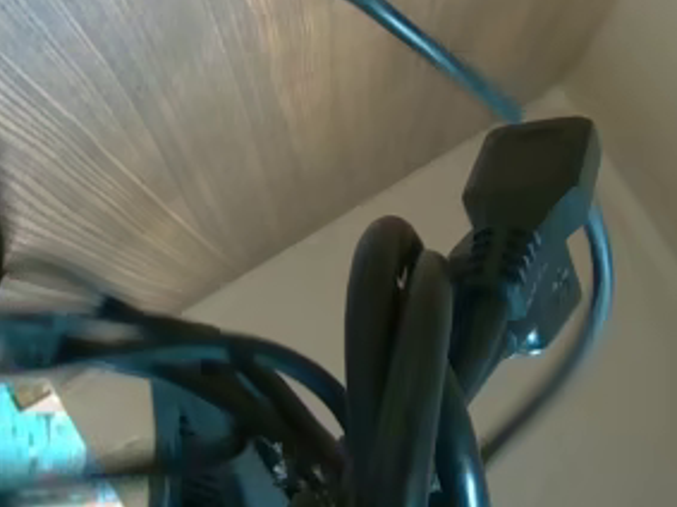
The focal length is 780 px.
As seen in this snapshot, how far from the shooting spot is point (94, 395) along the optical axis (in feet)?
3.389

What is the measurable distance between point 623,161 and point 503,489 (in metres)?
0.458

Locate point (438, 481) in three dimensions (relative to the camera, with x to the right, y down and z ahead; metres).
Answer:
(0.013, 0.029, 0.098)

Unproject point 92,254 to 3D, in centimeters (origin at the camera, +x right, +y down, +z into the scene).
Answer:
(-20.5, 0.1, 65.8)

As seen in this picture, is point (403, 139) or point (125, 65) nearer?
point (125, 65)

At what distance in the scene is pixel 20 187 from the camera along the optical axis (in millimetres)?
490

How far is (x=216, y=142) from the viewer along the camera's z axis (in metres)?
0.587

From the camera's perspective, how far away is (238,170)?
670 millimetres

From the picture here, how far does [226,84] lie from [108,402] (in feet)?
2.098

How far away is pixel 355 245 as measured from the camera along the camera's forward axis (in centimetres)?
103.1

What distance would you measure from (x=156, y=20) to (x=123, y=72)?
0.042m

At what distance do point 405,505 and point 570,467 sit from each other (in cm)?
97.2

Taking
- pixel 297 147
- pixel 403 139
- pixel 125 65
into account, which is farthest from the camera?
pixel 403 139

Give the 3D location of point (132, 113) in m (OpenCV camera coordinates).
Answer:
(-0.125, -0.086, 0.482)

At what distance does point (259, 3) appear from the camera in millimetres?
447

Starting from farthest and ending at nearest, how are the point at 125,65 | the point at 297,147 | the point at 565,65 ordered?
the point at 565,65
the point at 297,147
the point at 125,65

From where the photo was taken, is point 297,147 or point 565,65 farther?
point 565,65

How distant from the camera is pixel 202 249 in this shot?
818mm

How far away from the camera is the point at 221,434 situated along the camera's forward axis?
0.225 meters

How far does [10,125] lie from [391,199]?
2.174 feet

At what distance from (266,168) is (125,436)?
1.617ft

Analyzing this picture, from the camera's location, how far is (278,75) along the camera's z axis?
0.545 metres
